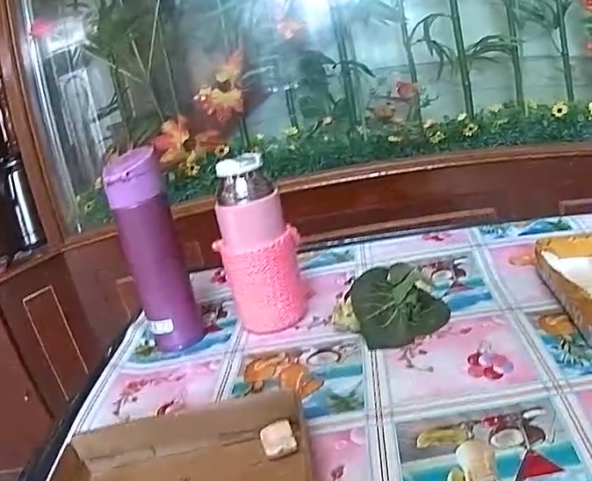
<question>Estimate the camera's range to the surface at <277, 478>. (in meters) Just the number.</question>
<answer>0.354</answer>
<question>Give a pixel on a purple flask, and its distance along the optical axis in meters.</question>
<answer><151, 252>, 0.570 m</answer>
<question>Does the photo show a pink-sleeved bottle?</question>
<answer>Yes</answer>
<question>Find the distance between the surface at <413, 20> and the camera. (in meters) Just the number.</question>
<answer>1.376</answer>
